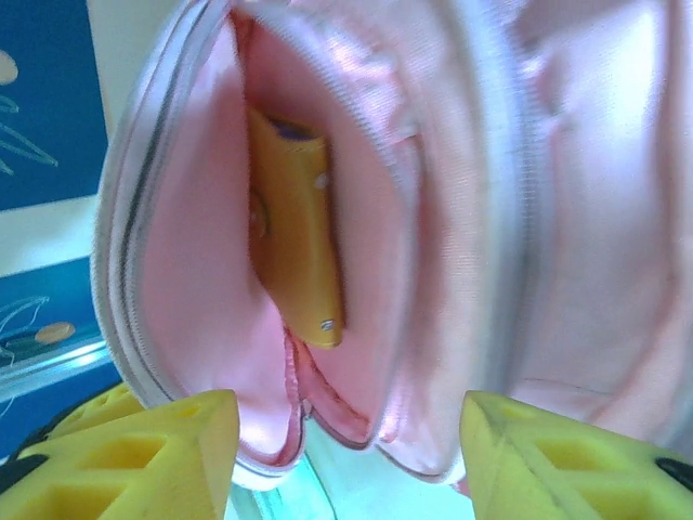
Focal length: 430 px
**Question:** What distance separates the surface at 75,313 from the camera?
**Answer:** Approximately 74.3 cm.

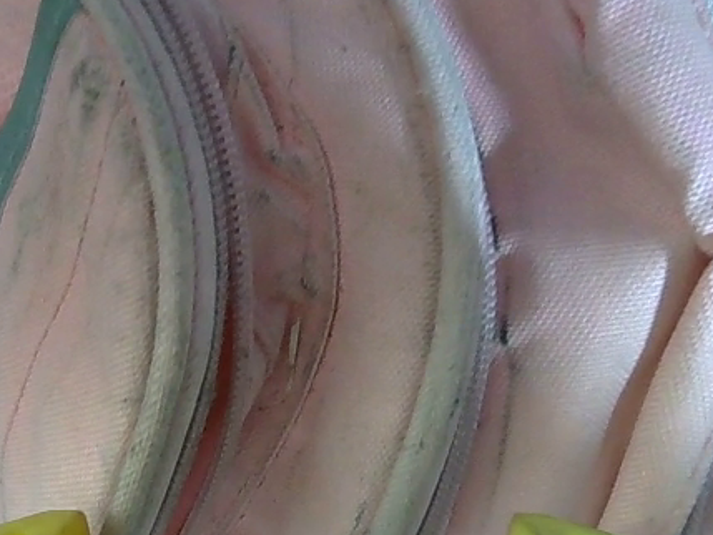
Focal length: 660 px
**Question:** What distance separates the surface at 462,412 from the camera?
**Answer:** Approximately 9.8 cm.

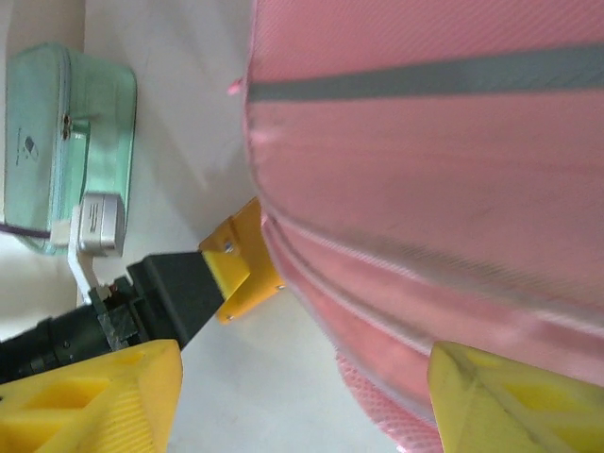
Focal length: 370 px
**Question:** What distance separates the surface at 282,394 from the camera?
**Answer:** Approximately 31.8 cm.

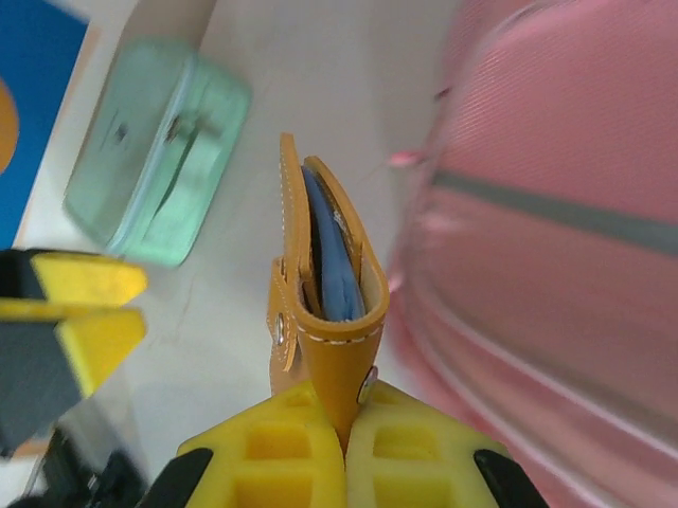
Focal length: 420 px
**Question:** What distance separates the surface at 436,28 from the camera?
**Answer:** Approximately 35.3 cm.

